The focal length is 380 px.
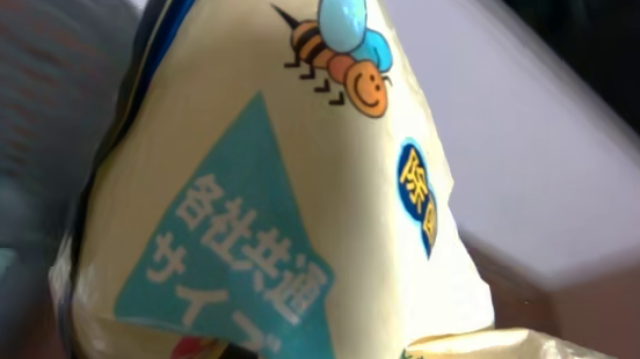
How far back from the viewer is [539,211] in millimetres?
853

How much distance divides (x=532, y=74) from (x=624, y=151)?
28.2 centimetres

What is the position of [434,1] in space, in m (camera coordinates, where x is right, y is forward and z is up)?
(0.154, 0.512, 0.240)

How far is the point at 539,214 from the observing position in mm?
860

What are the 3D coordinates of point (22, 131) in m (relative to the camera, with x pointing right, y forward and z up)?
(-0.253, 0.308, 0.041)

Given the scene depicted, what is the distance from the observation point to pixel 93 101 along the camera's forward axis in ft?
0.904

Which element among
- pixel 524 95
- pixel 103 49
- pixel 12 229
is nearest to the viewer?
pixel 103 49

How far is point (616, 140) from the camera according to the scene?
693mm

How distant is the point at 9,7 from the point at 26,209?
0.206m

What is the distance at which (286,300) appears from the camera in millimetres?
86

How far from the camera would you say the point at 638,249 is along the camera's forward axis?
3.001 ft

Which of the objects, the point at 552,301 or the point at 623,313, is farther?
the point at 552,301

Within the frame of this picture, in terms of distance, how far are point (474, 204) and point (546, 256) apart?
32.9 cm

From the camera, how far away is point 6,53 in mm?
254

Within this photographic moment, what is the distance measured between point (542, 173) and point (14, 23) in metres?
0.831

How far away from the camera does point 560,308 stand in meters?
0.991

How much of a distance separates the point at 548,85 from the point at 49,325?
737mm

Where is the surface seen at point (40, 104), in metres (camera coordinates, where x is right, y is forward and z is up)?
(-0.220, 0.284, 0.059)

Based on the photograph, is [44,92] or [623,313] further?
[623,313]

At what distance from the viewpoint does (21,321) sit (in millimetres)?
341

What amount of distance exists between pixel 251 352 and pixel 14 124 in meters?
0.349

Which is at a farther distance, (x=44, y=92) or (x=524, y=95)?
(x=524, y=95)

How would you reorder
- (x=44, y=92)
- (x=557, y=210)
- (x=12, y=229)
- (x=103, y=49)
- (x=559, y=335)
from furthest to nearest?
(x=559, y=335) > (x=557, y=210) > (x=12, y=229) > (x=44, y=92) > (x=103, y=49)
